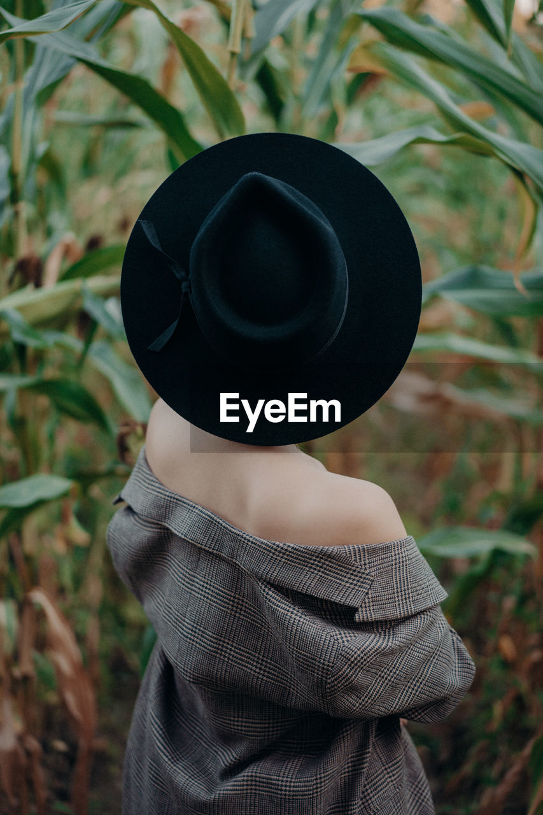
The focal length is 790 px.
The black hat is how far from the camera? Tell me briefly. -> 895 millimetres from the camera.
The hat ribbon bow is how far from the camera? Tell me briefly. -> 953 millimetres from the camera.
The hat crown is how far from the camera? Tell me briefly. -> 891 millimetres from the camera.
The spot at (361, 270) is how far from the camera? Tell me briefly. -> 957 millimetres from the camera.
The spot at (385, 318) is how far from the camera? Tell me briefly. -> 967 millimetres from the camera.
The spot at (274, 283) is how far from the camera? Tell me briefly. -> 893 millimetres from the camera.
